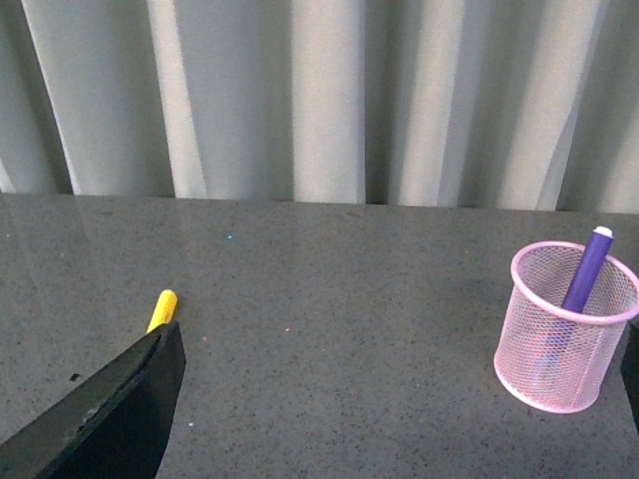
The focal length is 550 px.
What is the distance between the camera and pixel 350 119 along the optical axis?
606 millimetres

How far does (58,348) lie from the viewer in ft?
1.493

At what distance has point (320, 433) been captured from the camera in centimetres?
38.4

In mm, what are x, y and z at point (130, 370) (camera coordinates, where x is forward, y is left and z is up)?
(85, 29, -20)

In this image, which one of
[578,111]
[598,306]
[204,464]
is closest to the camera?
[204,464]

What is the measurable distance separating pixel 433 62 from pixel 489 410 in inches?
14.16

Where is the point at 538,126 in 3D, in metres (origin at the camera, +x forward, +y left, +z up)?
(0.600, -0.248, 0.128)

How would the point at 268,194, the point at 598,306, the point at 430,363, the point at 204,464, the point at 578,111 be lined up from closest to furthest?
the point at 204,464 < the point at 598,306 < the point at 430,363 < the point at 578,111 < the point at 268,194

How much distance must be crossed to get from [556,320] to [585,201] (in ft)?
1.303

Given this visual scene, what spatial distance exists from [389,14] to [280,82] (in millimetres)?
143

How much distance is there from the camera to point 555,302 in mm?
440

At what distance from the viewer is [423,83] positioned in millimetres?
589

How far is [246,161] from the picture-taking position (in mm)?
660

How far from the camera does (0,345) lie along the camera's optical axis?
45.9 centimetres

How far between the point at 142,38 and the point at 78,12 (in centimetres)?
7.0

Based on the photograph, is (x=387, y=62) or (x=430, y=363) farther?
(x=387, y=62)

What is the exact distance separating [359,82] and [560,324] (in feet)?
1.123

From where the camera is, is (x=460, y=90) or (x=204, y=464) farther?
(x=460, y=90)

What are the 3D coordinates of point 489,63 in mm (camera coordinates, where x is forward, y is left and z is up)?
(598, -191, 198)

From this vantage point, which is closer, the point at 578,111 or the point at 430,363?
the point at 430,363

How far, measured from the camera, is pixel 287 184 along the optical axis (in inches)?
27.40

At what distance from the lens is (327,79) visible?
57.9 centimetres

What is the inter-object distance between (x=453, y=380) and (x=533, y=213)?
0.317 meters
